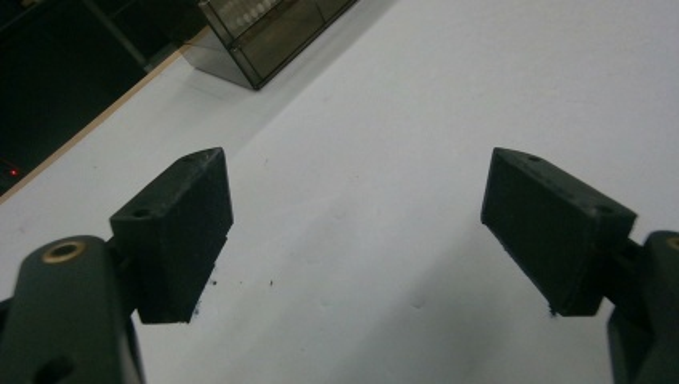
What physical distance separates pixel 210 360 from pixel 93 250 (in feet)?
0.315

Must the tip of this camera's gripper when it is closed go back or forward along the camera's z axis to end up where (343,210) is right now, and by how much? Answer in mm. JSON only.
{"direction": "forward", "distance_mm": 56}

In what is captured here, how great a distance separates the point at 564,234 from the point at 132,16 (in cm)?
170.2

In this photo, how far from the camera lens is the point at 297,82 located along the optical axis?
251 millimetres

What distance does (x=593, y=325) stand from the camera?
10.1 cm

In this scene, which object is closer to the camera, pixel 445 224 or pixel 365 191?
pixel 445 224

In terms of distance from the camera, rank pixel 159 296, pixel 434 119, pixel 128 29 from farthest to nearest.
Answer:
1. pixel 128 29
2. pixel 434 119
3. pixel 159 296

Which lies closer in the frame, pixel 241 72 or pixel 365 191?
pixel 365 191

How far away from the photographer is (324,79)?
239mm

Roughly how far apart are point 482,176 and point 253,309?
0.369ft

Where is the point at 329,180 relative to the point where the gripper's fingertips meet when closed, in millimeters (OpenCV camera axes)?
(-10, -2, 71)

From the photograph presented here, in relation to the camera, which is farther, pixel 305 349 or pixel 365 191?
pixel 365 191

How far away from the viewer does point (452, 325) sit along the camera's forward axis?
0.380 feet

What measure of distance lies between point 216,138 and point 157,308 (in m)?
0.192

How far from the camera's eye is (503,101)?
0.537 ft

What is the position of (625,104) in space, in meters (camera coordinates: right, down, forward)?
(0.114, -0.035, 0.138)

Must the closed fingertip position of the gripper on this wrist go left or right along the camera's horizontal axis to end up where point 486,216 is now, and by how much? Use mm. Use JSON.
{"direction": "right", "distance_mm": 40}

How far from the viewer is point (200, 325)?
15.6 centimetres

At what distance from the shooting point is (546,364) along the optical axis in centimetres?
10.0

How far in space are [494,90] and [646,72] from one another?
58 millimetres

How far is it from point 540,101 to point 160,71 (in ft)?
1.261

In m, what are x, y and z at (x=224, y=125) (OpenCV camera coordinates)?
(-0.084, -0.049, 0.255)

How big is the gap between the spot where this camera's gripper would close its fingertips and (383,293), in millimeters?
51

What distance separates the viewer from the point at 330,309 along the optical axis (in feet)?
0.446

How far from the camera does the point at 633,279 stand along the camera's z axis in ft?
0.208

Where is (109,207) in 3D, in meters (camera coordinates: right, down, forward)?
(-0.166, 0.011, 0.248)

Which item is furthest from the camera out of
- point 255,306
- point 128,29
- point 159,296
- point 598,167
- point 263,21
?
point 128,29
